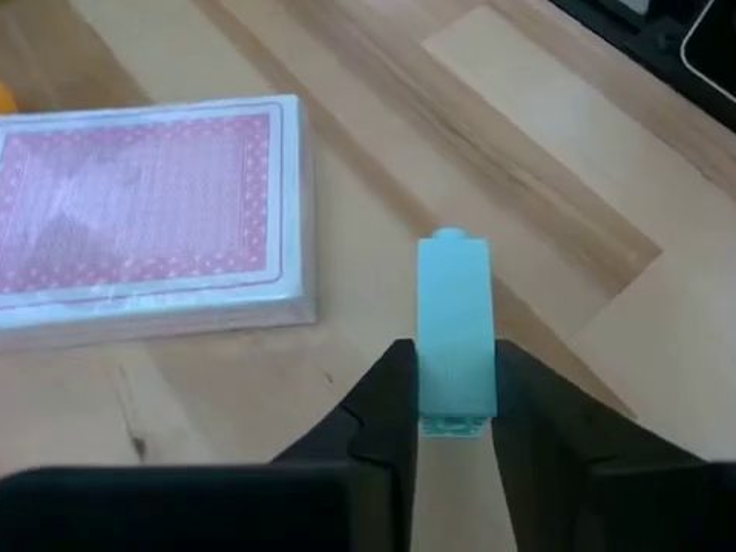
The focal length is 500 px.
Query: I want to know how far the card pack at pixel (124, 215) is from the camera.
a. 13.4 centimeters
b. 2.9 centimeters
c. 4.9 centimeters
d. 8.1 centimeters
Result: a.
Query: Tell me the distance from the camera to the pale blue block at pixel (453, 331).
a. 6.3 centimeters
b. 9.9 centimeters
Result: b.
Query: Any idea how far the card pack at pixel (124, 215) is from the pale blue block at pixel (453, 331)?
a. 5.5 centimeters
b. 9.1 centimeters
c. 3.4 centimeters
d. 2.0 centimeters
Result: b.
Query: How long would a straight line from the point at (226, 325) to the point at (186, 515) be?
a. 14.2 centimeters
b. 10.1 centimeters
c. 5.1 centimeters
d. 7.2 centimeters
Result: b.
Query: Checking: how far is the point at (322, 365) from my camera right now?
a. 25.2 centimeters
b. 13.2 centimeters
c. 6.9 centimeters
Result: b.
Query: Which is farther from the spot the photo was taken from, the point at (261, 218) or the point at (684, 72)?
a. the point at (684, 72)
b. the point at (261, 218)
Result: a.
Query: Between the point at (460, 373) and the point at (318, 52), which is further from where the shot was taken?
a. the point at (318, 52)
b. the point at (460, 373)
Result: a.
